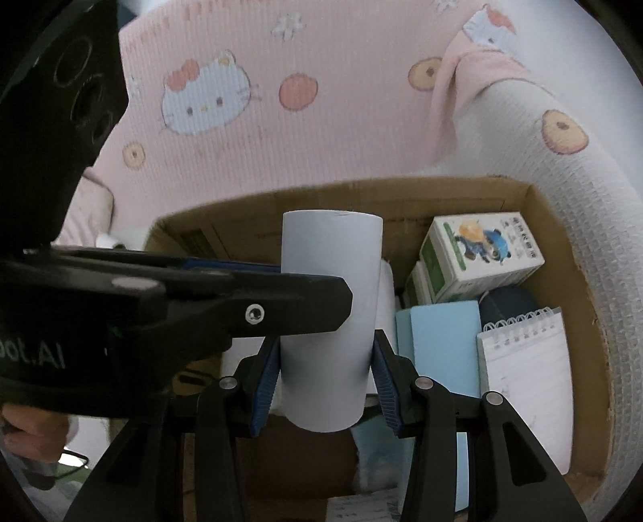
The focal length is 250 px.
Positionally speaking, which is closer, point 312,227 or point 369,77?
point 312,227

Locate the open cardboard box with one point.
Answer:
(563, 281)

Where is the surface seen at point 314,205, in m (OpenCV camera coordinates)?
(-0.004, -0.039, 0.144)

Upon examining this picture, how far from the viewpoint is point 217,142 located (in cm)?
36.5

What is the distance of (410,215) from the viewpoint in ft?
0.50

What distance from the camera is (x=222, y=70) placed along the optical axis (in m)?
0.28

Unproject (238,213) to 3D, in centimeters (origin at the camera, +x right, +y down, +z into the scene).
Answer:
(-5.2, -3.5, 14.3)

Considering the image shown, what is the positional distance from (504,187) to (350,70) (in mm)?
280

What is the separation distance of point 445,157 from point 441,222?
0.779 feet

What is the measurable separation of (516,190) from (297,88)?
0.33m

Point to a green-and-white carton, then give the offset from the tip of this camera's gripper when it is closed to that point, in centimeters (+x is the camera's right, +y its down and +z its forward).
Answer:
(482,257), offset (9.8, -4.4, 0.1)

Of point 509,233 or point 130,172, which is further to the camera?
point 130,172

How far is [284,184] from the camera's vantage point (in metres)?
0.38

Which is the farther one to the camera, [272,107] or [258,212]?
[272,107]

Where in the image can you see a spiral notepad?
[530, 381]

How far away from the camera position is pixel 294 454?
206 millimetres

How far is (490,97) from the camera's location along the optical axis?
0.21m

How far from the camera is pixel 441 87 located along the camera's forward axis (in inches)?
9.70

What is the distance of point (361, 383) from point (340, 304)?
0.148 ft

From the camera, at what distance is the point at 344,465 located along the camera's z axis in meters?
0.19
